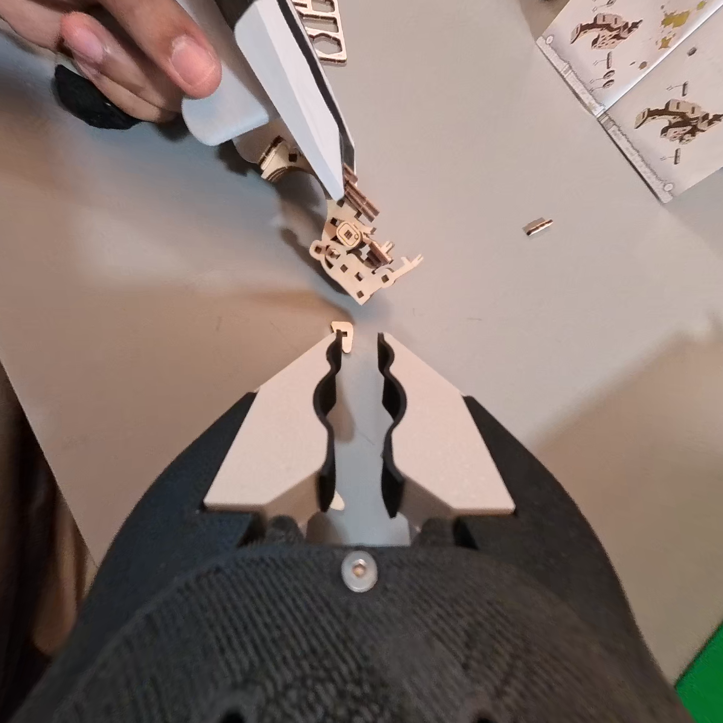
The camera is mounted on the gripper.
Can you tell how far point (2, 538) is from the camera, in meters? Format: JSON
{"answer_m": 0.127}

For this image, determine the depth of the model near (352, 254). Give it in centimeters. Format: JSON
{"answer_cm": 14.8}

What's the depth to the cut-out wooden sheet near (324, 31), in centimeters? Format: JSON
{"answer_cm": 21.3}

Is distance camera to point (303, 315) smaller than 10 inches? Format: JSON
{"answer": true}

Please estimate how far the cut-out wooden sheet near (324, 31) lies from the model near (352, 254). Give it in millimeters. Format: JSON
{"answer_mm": 192}

